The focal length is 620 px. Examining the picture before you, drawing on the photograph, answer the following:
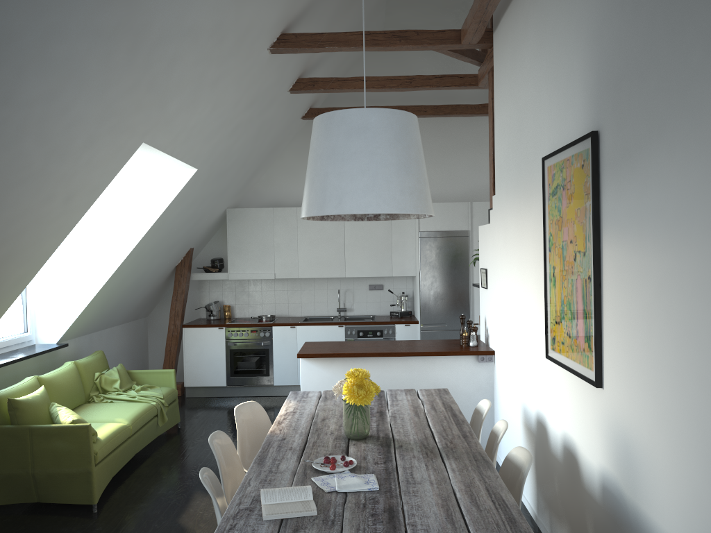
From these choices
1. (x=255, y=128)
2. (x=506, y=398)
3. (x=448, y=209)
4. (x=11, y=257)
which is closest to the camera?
(x=11, y=257)

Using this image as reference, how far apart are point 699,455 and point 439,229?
221 inches

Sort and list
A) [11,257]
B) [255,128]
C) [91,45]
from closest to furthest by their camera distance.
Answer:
1. [91,45]
2. [11,257]
3. [255,128]

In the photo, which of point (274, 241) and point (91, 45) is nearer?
point (91, 45)

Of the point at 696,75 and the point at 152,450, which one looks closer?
the point at 696,75

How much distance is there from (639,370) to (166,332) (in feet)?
22.9

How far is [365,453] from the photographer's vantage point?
3021 millimetres

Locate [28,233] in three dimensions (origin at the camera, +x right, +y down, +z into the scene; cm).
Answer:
(-207, -21, 390)

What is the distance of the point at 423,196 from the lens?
3.02 metres

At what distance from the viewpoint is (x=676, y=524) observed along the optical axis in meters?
2.17

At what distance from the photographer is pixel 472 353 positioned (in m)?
5.22

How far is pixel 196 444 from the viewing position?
18.9ft

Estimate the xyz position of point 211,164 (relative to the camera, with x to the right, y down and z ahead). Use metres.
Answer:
(-1.42, -1.00, 6.08)

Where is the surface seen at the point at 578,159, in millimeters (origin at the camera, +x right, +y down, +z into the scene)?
(1090, -525, 3016)

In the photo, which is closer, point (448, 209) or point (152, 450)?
point (152, 450)

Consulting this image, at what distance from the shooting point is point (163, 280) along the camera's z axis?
25.3 ft

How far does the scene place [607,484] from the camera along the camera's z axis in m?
2.80

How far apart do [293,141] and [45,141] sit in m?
5.10

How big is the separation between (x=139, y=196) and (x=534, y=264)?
3769 mm

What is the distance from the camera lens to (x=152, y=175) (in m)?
5.84

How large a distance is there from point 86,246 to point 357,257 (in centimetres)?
326

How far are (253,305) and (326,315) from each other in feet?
3.27

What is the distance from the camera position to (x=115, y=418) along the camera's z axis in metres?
5.06
